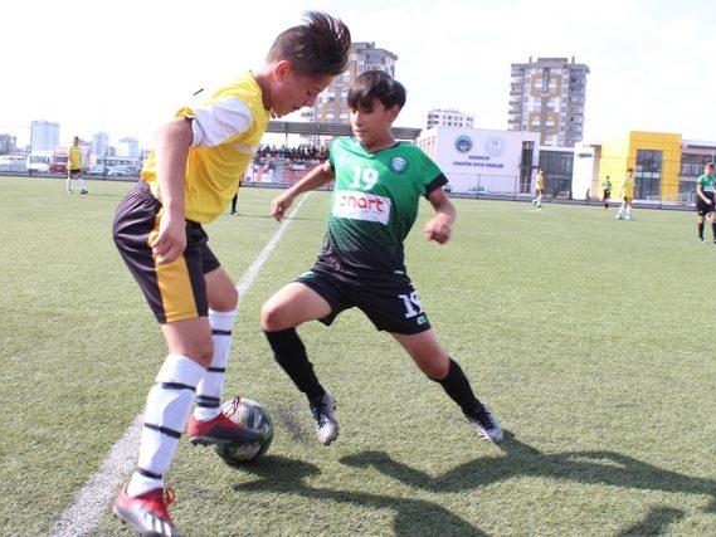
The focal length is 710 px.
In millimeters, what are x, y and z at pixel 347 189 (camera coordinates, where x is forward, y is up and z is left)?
(3467, 388, 50)

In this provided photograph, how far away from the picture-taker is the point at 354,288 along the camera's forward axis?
11.1 feet

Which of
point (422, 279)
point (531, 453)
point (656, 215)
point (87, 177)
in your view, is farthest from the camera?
point (87, 177)

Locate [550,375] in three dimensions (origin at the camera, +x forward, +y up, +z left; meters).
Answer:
(4.66, -0.70, -1.26)

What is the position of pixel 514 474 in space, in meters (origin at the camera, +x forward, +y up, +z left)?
(3.12, -0.90, -0.68)

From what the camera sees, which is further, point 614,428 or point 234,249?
point 234,249

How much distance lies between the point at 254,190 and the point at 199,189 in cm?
3625

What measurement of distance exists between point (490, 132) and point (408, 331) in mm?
59879

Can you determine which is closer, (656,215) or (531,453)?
(531,453)

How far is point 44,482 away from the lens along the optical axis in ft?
8.98

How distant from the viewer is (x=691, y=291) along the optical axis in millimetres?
8931

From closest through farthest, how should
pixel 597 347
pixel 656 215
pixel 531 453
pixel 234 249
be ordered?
pixel 531 453 → pixel 597 347 → pixel 234 249 → pixel 656 215

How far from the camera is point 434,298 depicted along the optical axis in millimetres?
7355

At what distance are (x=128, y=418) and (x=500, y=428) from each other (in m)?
1.82

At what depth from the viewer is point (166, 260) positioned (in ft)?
8.06

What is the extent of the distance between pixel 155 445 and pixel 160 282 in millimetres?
578

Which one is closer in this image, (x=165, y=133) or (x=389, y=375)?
(x=165, y=133)

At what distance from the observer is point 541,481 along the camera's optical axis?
3.06 metres

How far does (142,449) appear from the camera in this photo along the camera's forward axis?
2.48 m

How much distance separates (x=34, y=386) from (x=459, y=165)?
5908 centimetres

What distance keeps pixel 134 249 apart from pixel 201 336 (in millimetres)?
422

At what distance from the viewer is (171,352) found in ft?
8.49

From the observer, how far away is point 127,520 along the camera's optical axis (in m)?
2.36
